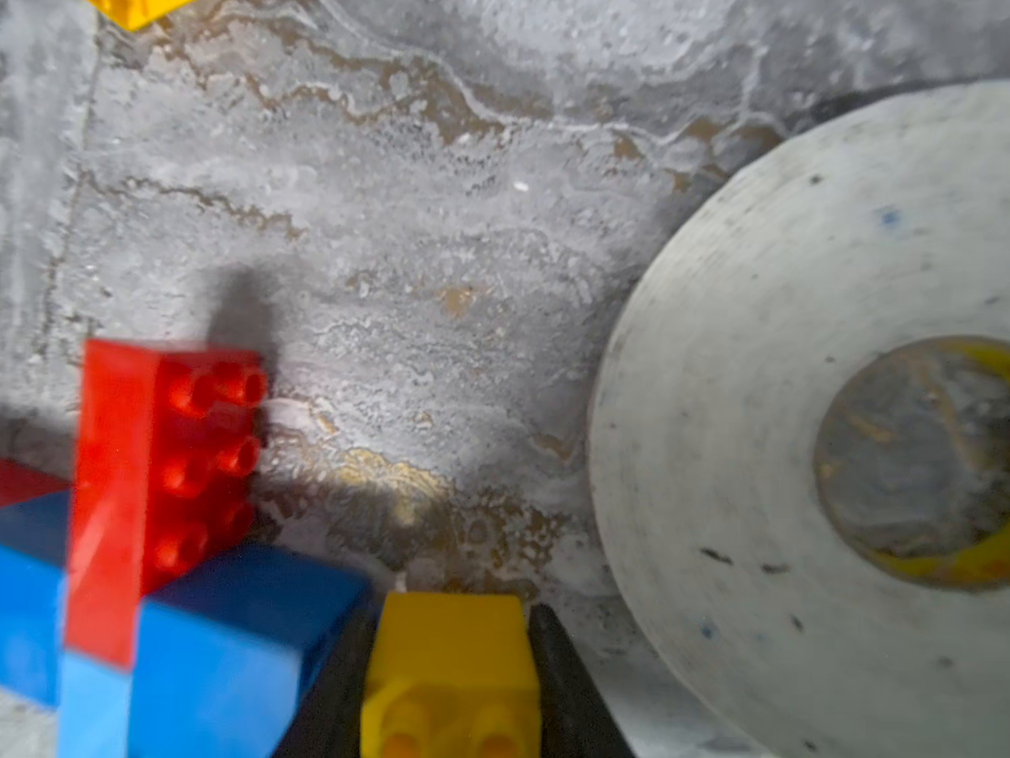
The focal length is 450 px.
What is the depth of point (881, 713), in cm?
8.3
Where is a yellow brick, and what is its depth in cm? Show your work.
Position in the image: (452, 680)
Opposite edges: (366, 684), (538, 689)
Apparent size = √((538 - 366)² + (689 - 684)²) = 172 px
Physical size ≈ 2.9 cm
Distance = focal length × physical size / apparent size = 450 × 2.9 / 172 = 7.6 cm
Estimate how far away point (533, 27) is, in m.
0.10
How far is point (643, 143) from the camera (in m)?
0.10
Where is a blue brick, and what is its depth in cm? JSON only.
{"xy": [3, 585], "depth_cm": 10.3}
